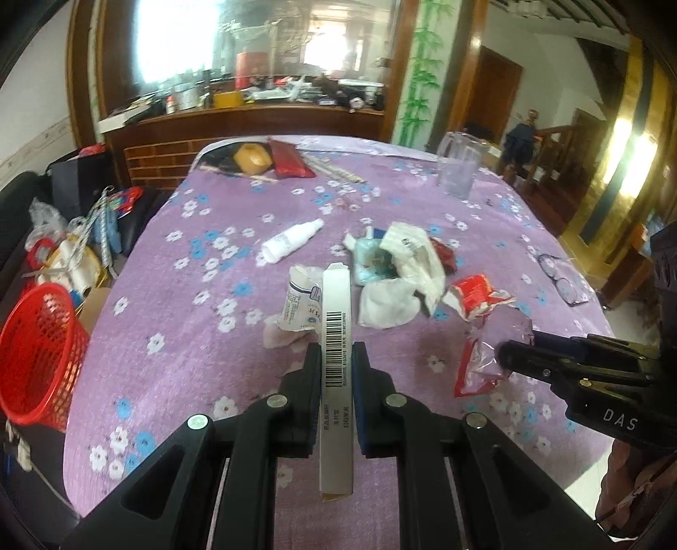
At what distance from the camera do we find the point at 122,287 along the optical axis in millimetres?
258

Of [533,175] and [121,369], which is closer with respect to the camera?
[121,369]

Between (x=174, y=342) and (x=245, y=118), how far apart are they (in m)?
0.795

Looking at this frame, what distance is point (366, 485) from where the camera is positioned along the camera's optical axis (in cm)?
16.5

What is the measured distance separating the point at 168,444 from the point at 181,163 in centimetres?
107.6

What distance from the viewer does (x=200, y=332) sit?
24.4cm

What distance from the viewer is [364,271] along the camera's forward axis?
0.305 meters

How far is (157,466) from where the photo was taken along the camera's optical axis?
1.72 inches

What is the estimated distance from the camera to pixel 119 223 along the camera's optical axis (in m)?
0.693

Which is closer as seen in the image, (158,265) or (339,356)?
(339,356)

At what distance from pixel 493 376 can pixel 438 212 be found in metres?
0.402

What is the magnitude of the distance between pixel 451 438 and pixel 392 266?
0.828 ft

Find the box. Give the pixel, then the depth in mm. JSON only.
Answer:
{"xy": [336, 334], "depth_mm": 117}

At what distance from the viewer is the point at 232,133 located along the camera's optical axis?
747mm

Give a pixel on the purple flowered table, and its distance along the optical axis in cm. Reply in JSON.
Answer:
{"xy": [178, 358], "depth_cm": 21.9}

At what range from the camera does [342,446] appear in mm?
92

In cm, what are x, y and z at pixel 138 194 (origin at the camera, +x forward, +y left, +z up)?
(75.9, 78.2, 34.5)

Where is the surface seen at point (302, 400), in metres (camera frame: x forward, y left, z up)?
(0.081, 0.012, -0.040)

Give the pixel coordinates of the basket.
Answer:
(40,351)

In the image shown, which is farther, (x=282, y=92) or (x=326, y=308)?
(x=282, y=92)
